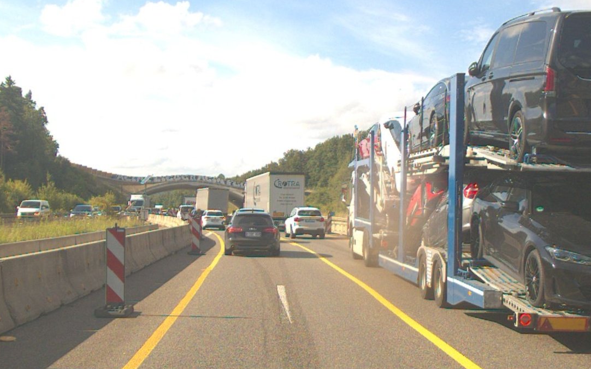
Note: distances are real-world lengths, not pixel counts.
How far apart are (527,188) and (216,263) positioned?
14019 millimetres

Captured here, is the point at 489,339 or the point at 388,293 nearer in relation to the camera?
the point at 489,339

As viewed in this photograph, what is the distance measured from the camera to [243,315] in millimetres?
12844

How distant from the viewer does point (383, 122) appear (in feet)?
79.6

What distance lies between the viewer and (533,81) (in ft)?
33.5

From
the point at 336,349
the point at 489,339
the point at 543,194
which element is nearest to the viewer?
the point at 336,349

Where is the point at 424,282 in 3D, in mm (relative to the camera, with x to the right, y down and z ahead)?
(2349, 1702, 16064)

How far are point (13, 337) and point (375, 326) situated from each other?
4.58 meters

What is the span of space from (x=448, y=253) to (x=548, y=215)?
340 centimetres

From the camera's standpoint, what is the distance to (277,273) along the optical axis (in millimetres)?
20847

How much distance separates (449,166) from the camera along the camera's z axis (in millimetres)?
15169

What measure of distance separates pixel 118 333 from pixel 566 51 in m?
6.19

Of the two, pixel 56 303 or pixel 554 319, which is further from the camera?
pixel 56 303

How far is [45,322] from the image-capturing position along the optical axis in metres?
11.9

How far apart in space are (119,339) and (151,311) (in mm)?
2484

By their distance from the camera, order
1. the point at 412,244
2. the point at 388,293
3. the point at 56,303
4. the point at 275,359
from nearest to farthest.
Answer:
the point at 275,359 → the point at 56,303 → the point at 388,293 → the point at 412,244

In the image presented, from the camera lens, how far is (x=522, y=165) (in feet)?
34.5

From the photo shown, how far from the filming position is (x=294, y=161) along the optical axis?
2460 inches

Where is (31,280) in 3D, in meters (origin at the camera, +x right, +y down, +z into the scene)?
(-3.70, 1.29, 12.35)

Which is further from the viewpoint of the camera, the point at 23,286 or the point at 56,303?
the point at 56,303

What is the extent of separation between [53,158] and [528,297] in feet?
22.5

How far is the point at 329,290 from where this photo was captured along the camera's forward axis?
55.6ft

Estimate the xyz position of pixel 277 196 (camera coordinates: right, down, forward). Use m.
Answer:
(-1.26, 0.83, 62.38)
